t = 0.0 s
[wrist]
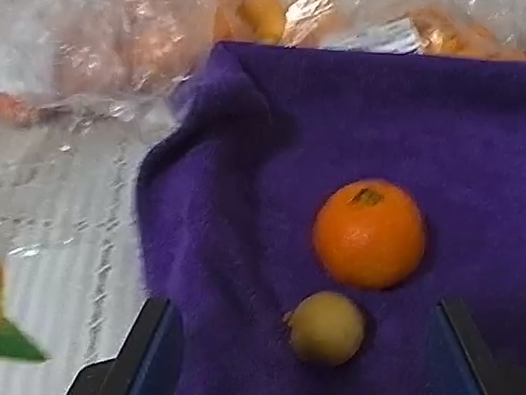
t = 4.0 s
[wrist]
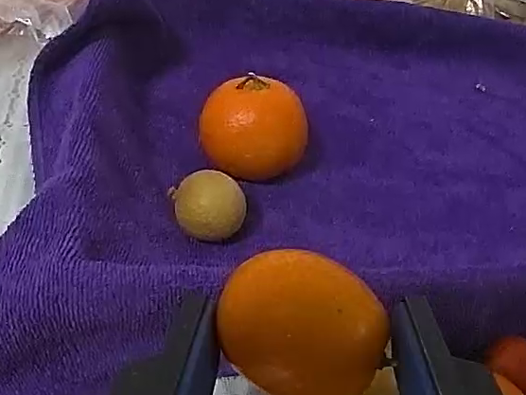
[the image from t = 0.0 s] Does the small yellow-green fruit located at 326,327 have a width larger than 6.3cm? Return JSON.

{"value": false}

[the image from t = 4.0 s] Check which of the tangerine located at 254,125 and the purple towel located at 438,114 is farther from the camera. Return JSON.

{"value": "purple towel"}

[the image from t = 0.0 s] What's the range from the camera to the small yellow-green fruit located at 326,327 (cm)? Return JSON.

{"value_cm": 18.9}

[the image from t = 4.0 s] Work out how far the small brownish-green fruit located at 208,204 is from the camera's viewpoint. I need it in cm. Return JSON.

{"value_cm": 19.0}

